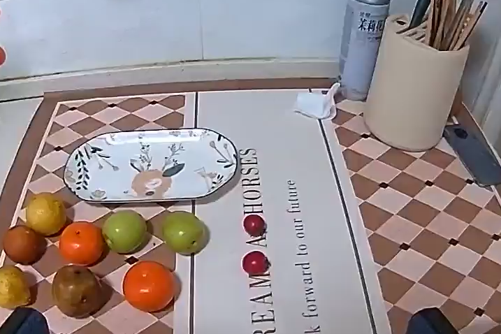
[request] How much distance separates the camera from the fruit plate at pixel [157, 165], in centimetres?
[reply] 69.5 centimetres
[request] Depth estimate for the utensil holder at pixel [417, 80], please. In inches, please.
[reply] 24.3 inches
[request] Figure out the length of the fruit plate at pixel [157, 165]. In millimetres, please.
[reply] 283 millimetres
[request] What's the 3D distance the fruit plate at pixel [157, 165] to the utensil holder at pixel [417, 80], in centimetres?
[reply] 43.9 centimetres
